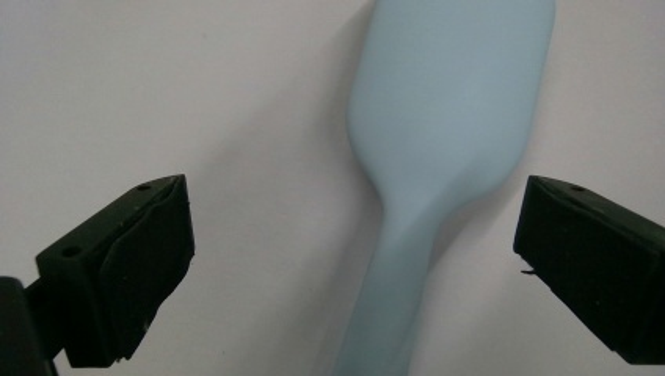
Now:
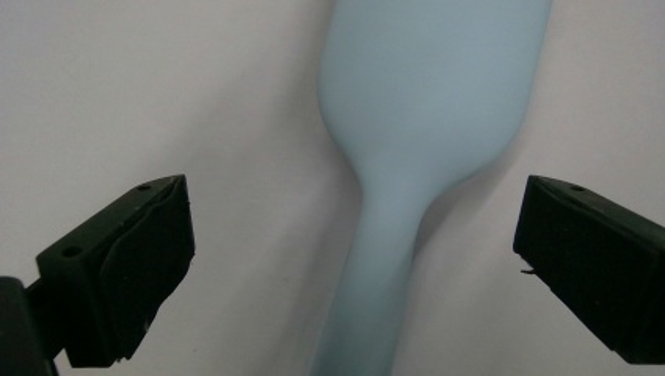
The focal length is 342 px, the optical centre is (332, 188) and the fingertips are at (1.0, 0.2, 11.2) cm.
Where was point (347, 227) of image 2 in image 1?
[367, 242]
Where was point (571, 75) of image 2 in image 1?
[570, 113]
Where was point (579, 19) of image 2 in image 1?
[575, 65]
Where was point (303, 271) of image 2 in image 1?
[324, 281]
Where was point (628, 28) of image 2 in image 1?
[620, 75]
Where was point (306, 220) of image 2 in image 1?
[329, 233]
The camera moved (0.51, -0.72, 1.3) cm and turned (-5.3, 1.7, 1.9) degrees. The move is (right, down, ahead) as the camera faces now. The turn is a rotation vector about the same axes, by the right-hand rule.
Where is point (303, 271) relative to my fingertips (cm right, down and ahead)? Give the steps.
Match in image 1: (324, 281)
Lens distortion: small
Without the rotation = (324, 281) rotated by (5.3, -1.7, -1.9) degrees = (317, 248)
Disparity in y = 248 - 271 = -23 px
Pixels from centre = 248 - 188 = 60 px
Depth = (focal length * move down - pixels from centre * move ahead) / disparity = (342 * (-0.72) - 60 * 1.3) / (-23) = (-246.24 - 78) / (-23) = -324.24 / (-23) = 14.1 cm
Right of the camera = (x - centre x) * depth / focal length = (303 - 332) * 14.1 / 342 = -1.2 cm
Down from the camera = (y - centre y) * depth / focal length = (271 - 188) * 14.1 / 342 = 3.4 cm
From the fingertips = (right, down, depth) - fingertips = (-1.2, 3.4, 14.1) - (1.0, 0.2, 11.2) = (-2.2, 3.2, 2.9) cm
Between the fingers? no
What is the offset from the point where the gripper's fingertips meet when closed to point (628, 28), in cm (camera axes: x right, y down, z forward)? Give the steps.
Match in image 1: (620, 75)
Lens distortion: small, but the point shifts too little to triangulate reliably
Depth by eye ≈ 15.1 cm
Right of the camera = (x - centre x) * depth / focal length = (628 - 332) * 15.1 / 342 = 13.1 cm
Down from the camera = (y - centre y) * depth / focal length = (28 - 188) * 15.1 / 342 = -7.1 cm
From the fingertips = (right, down, depth) - fingertips = (13.1, -7.1, 15.1) - (1.0, 0.2, 11.2) = (12.1, -7.3, 3.9) cm
Between the fingers? no
